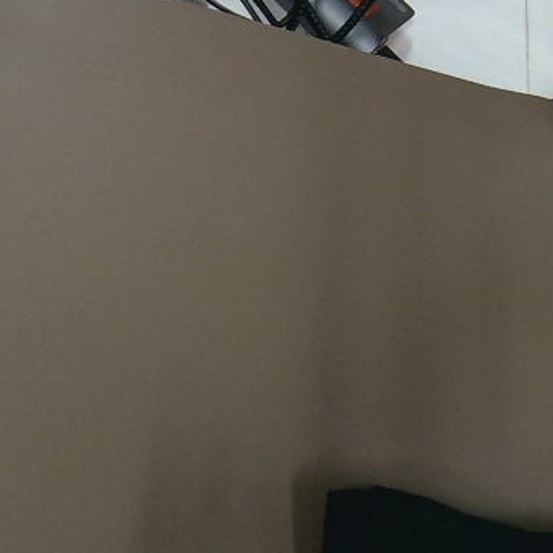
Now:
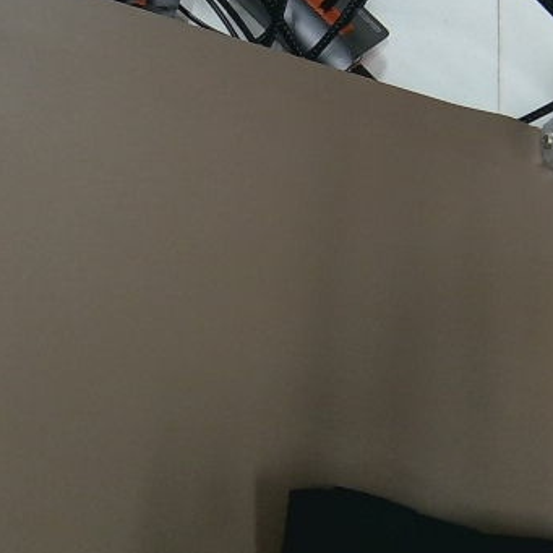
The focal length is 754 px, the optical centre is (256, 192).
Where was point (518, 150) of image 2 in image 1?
out of view
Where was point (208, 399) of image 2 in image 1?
[242, 399]
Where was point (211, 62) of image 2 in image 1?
[235, 48]
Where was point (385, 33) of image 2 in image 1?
[410, 12]
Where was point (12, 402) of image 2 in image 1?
[41, 407]
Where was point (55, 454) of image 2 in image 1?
[87, 459]
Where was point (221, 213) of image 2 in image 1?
[249, 205]
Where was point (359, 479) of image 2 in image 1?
[399, 478]
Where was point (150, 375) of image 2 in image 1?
[181, 375]
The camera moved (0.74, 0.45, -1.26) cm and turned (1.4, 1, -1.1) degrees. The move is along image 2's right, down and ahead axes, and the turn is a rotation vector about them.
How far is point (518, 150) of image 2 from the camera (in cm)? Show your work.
In image 1: out of view, so can't triangulate
Depth by eye ≈ 42.7 cm
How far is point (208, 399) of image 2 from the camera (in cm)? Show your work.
In image 1: (242, 399)
Lens distortion: small
With the camera's turn undone = (242, 399) rotated by (-1.4, -1, 1.1) degrees = (225, 419)
Disparity in y = 419 − 399 = 20 px
Pixels from centre = 419 − 192 = 227 px
Depth = (focal length × move down − pixels from centre × move ahead) / disparity = (754 × 0.45 − 227 × (-1.26)) / 20 = (339.3 − (-286.02)) / 20 = 625.32 / 20 = 31.3 cm
